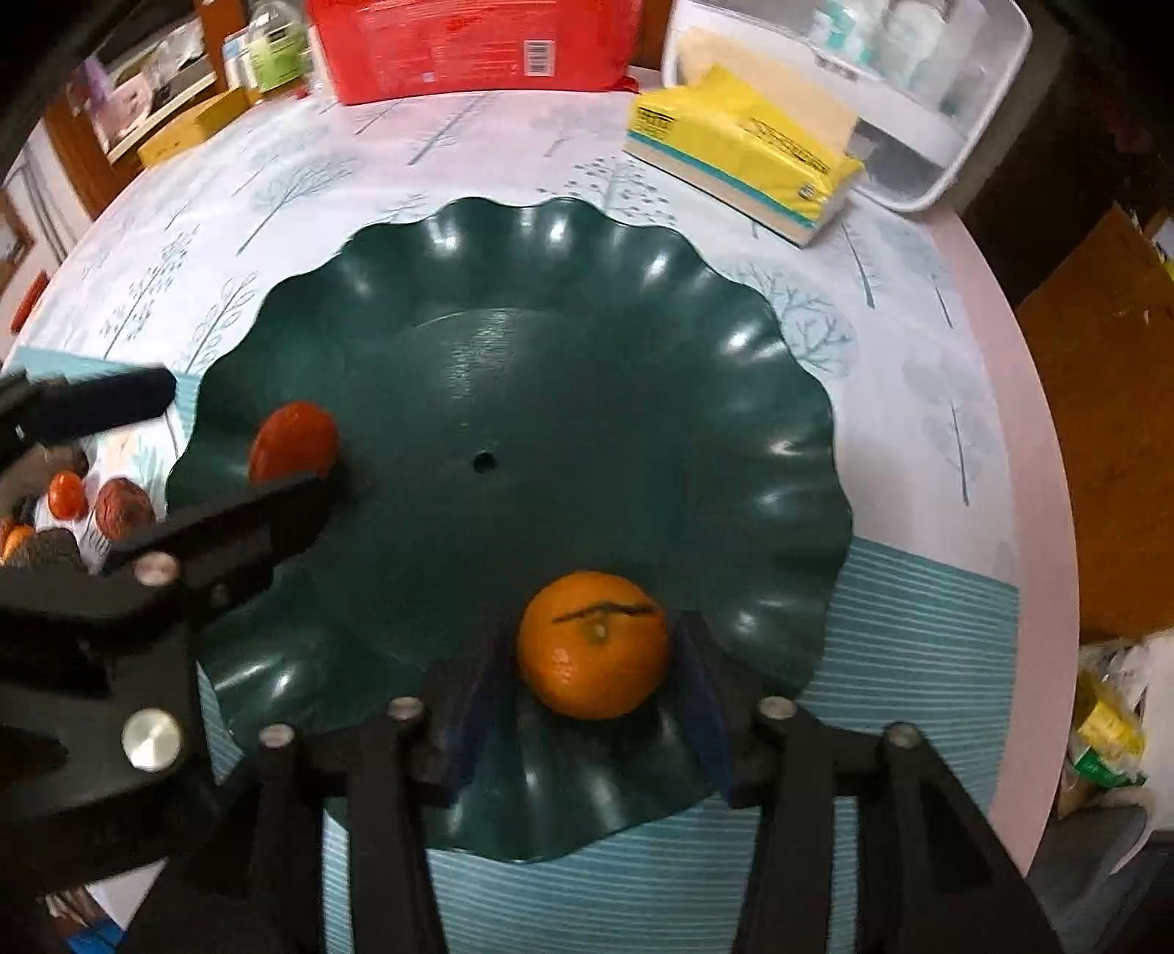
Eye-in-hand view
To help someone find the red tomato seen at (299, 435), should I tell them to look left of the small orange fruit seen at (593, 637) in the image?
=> yes
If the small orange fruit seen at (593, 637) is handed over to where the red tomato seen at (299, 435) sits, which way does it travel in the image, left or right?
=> left
